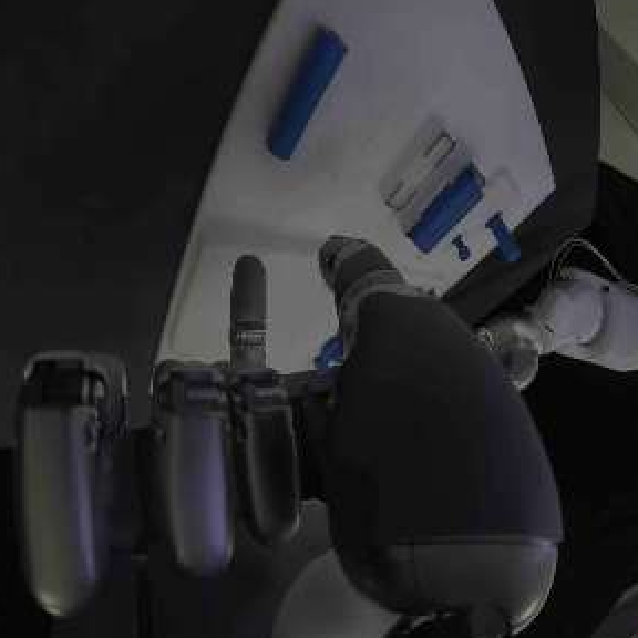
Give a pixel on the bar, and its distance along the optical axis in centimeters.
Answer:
[306,91], 11.1 centimeters

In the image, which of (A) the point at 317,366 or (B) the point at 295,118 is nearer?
(B) the point at 295,118

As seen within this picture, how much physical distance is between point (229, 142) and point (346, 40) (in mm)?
67

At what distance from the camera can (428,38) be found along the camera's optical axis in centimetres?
12.1

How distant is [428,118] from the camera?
162 millimetres

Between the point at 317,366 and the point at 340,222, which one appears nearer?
the point at 340,222

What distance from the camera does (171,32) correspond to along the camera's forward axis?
0.277 feet

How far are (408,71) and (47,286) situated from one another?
0.761ft

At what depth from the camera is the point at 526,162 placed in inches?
9.27

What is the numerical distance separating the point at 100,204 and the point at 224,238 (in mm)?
74

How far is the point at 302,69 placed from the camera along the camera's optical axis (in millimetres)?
108

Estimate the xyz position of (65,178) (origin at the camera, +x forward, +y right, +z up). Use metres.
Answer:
(0.101, -0.117, 0.054)

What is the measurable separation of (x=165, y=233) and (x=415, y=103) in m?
0.156

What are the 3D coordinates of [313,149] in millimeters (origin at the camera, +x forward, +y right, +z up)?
(152, -2, 74)

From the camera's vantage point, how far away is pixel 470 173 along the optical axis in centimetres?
18.2

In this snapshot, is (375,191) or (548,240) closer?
(375,191)

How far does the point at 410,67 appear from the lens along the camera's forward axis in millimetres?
132

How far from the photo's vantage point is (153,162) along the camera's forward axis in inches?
4.78
